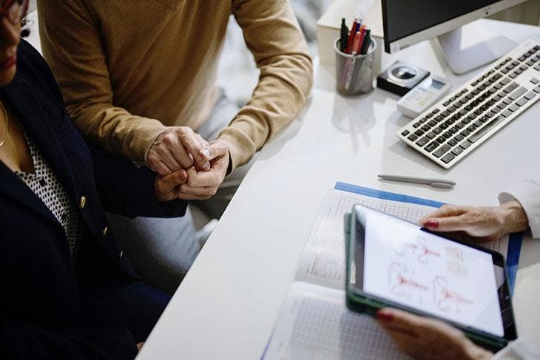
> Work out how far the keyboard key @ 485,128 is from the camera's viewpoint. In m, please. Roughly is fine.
1.41 m.
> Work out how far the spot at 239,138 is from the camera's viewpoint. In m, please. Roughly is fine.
1.46 m.
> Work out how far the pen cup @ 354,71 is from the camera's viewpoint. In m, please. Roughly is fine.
1.50 m.
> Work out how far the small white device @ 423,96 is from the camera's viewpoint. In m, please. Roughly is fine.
1.49 m.
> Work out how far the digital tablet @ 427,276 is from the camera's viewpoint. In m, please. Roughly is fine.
1.18 m.
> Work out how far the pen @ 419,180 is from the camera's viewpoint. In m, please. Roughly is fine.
1.35 m.
